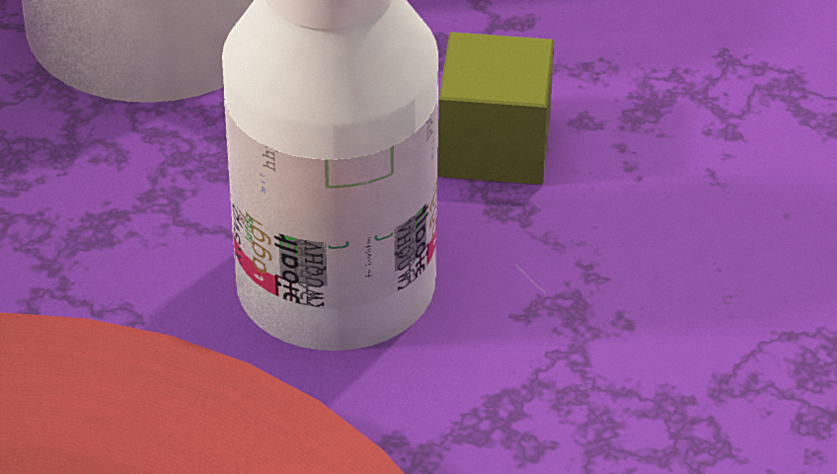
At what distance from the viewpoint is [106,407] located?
0.60 metres

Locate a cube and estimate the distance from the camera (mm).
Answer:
(494, 108), 660 mm

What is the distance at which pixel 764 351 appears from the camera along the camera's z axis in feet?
2.08

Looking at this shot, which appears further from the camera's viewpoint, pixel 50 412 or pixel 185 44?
pixel 185 44

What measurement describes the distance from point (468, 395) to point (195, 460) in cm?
7.3

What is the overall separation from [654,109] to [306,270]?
133 millimetres

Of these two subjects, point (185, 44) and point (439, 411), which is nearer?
point (439, 411)

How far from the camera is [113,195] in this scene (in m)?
0.67

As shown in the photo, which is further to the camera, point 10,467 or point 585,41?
point 585,41

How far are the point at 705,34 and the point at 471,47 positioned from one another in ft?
0.28

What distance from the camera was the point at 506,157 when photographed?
0.67 metres

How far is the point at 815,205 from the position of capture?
671 mm

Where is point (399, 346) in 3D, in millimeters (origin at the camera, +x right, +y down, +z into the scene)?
(-5, 27, 633)

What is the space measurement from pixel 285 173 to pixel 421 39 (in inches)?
1.75

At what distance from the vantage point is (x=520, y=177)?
67.5 centimetres

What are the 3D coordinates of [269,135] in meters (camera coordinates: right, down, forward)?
(-0.034, -0.023, 0.589)

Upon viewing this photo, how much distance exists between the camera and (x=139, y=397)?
59.7 cm

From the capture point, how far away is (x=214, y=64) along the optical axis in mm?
699
